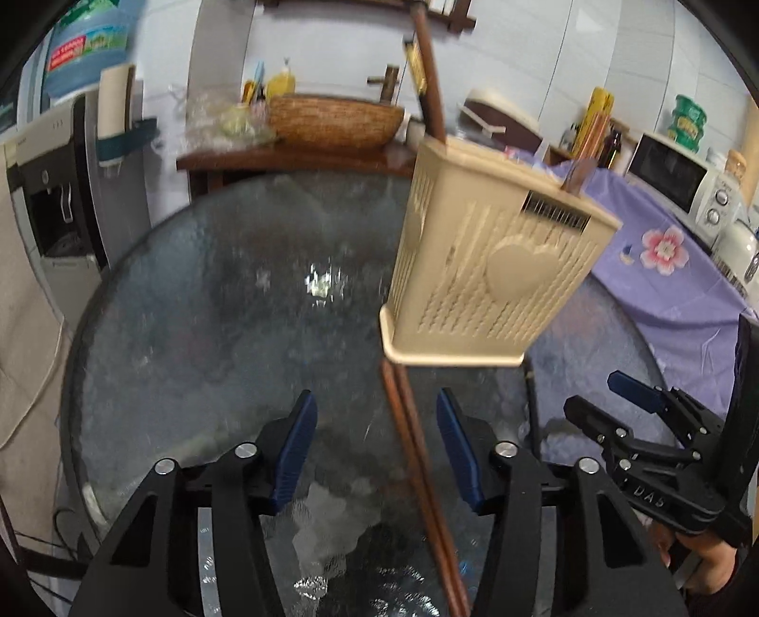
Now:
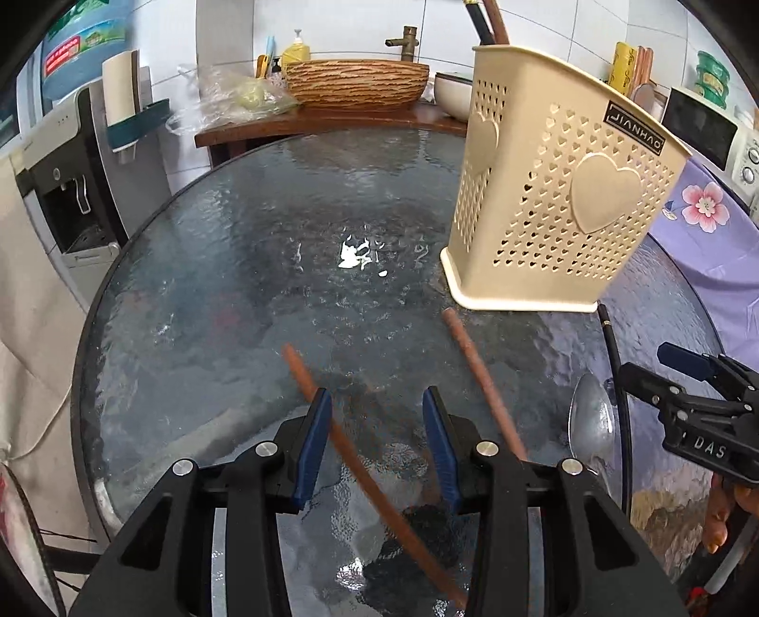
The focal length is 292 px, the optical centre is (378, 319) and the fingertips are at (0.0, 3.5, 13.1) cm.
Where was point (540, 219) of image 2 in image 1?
[458, 292]
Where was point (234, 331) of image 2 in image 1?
[204, 362]
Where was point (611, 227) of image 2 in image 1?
[529, 296]
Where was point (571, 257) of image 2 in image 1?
[490, 323]
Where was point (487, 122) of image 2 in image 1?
[419, 208]
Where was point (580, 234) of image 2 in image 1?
[497, 303]
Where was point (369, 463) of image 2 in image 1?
[323, 488]
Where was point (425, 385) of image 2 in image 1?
[366, 425]
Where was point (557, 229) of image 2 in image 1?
[474, 300]
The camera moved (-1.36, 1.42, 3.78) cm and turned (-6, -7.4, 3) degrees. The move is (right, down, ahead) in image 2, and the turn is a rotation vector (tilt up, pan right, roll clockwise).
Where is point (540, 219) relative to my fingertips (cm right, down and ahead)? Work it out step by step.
In image 1: (458, 292)
Lens distortion: too large to triangulate
Depth: about 12.8 cm
Right of the camera: about 8.4 cm
Down from the camera: about -5.2 cm
From the fingertips = (right, down, depth) - fingertips = (8.4, -5.2, 12.8) - (0.0, 3.5, 13.1) = (8.4, -8.7, -0.3) cm
Would the fingertips close on that exact spot? no
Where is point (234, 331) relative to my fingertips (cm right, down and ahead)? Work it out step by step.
In image 1: (204, 362)
Lens distortion: too large to triangulate
Depth: about 16.1 cm
Right of the camera: about -8.7 cm
Down from the camera: about 0.8 cm
From the fingertips = (right, down, depth) - fingertips = (-8.7, 0.8, 16.1) - (0.0, 3.5, 13.1) = (-8.7, -2.7, 3.0) cm
Would the fingertips close on that exact spot? no
